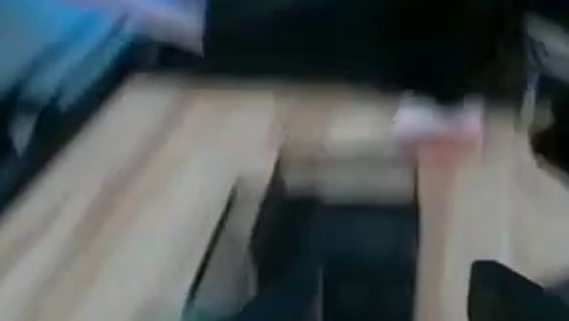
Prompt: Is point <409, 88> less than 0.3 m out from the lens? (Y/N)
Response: Y

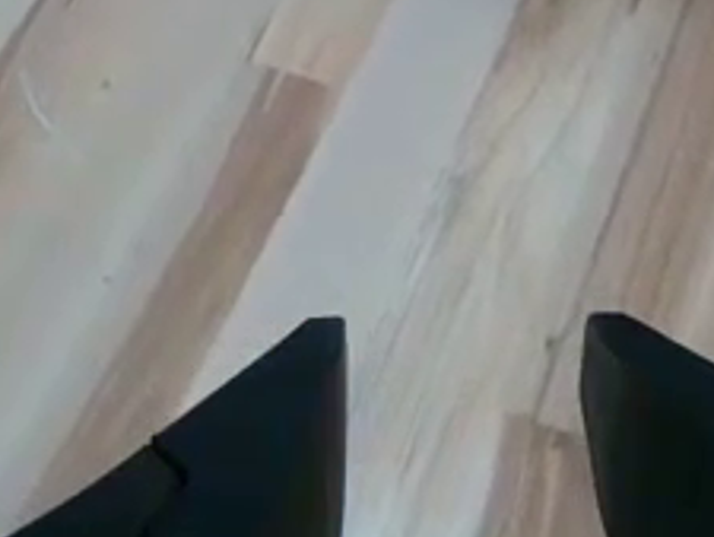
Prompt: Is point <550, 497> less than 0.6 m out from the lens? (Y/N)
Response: Y

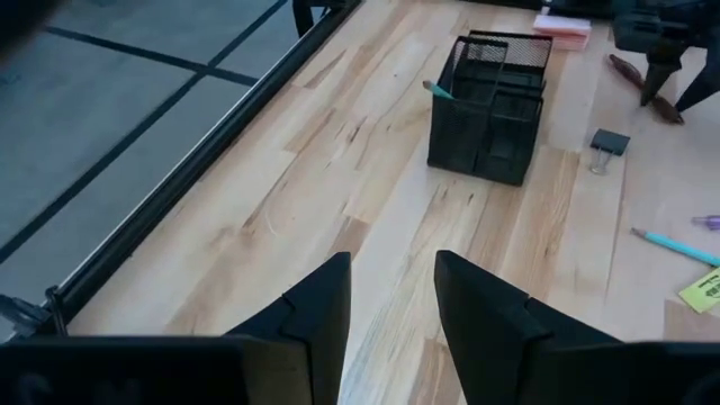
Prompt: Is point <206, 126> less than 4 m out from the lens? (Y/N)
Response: Y

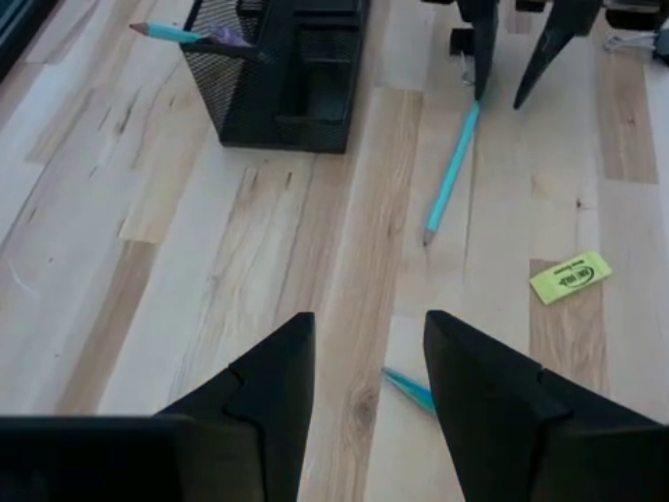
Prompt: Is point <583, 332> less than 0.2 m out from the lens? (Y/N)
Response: N

